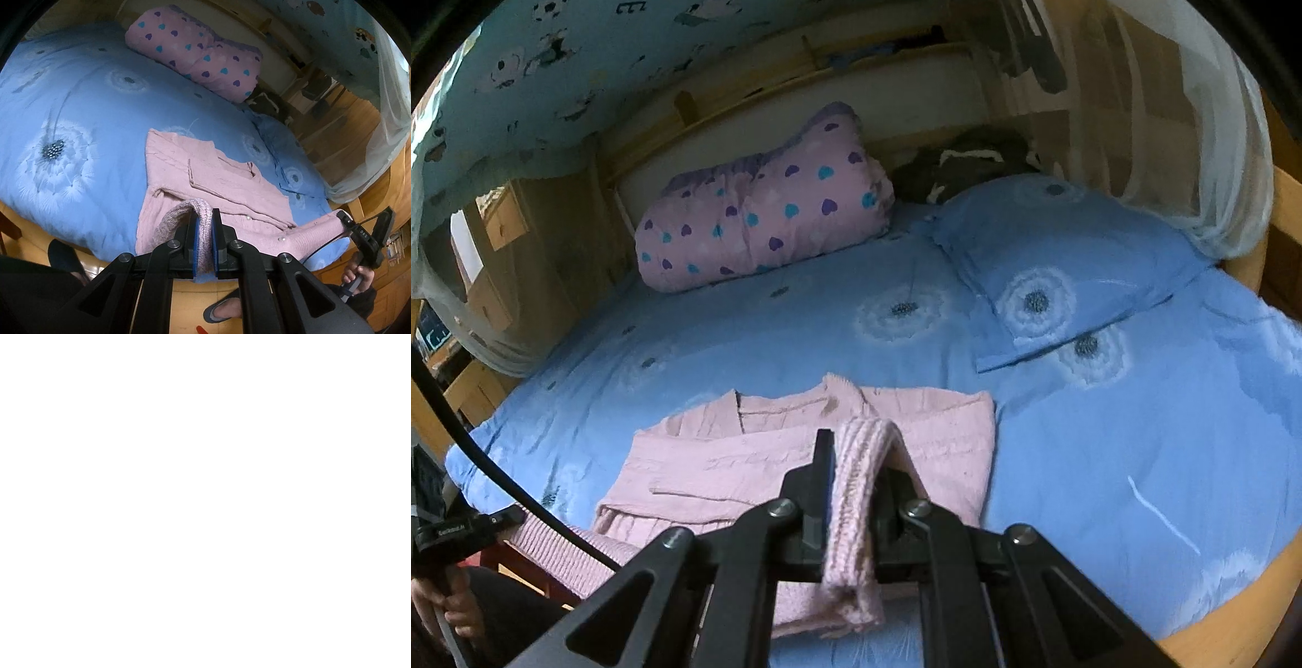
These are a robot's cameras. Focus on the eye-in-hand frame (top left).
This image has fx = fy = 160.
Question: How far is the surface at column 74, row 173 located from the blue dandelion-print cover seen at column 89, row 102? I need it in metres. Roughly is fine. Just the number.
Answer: 0.23

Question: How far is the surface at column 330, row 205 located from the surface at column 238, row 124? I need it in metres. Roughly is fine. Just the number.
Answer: 0.74

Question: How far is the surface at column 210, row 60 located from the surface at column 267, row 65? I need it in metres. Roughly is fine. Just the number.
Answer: 0.87

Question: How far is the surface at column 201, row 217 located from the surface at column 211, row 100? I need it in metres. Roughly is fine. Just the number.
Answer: 0.81

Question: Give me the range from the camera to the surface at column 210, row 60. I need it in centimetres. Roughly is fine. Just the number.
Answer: 72

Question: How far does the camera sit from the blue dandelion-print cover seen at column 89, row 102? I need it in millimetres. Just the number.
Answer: 292

